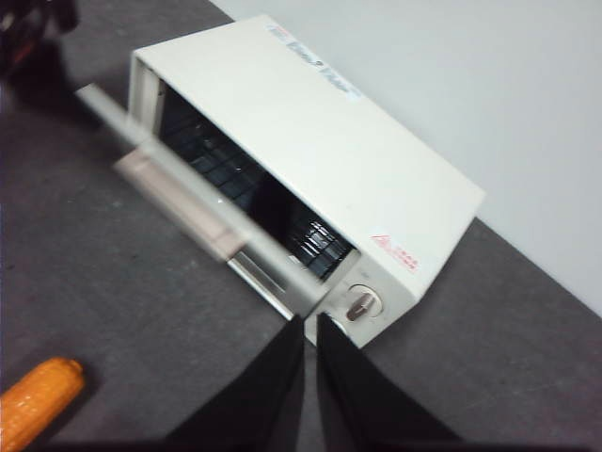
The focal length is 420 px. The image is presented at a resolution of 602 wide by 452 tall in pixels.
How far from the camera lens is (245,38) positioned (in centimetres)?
49.3

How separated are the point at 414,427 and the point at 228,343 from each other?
45.0 cm

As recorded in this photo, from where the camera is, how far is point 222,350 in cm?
48.4

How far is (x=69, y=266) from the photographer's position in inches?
18.57

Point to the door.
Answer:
(202, 220)

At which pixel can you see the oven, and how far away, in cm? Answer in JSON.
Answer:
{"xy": [310, 113], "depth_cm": 45.7}

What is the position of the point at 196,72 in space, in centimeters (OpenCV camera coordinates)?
(-11.2, -15.2, 42.5)

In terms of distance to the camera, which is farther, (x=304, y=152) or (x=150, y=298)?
(x=150, y=298)

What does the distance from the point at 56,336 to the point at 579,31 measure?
74.1cm

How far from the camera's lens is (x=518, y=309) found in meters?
0.71

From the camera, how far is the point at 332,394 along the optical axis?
8.9 centimetres

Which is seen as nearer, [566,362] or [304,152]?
[304,152]

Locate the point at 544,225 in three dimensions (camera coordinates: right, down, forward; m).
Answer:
(0.414, 0.001, 0.748)

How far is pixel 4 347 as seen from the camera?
1.324 ft

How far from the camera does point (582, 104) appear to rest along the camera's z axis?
0.62m

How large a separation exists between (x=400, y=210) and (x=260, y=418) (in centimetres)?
36.5

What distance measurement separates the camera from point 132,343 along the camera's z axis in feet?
1.48

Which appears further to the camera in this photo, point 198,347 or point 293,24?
point 293,24

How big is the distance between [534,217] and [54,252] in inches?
28.97
